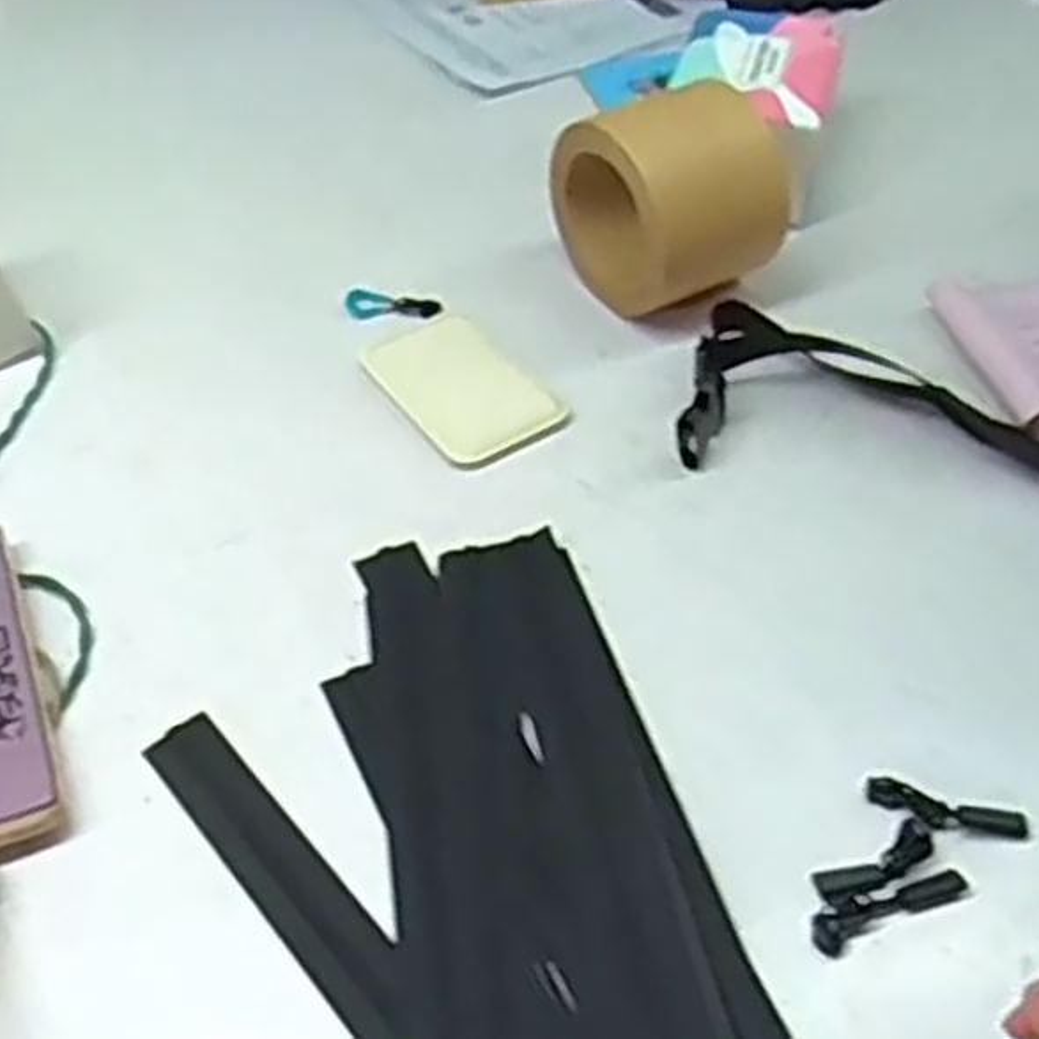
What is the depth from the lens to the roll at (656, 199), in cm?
68.2
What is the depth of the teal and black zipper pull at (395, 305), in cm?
72.6
